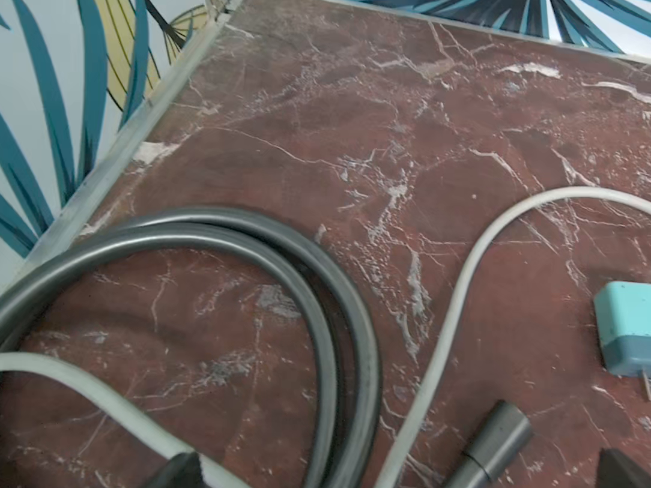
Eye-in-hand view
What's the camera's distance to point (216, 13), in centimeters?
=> Its depth is about 46.0 cm.
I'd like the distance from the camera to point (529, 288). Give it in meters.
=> I'd say 0.240 m.
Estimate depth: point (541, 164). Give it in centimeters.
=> It's 28.4 cm away.
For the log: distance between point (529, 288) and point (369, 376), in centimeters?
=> About 12.0 cm, straight-line.
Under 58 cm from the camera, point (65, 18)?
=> Yes.
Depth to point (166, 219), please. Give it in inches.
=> Somewhere near 10.8 in.
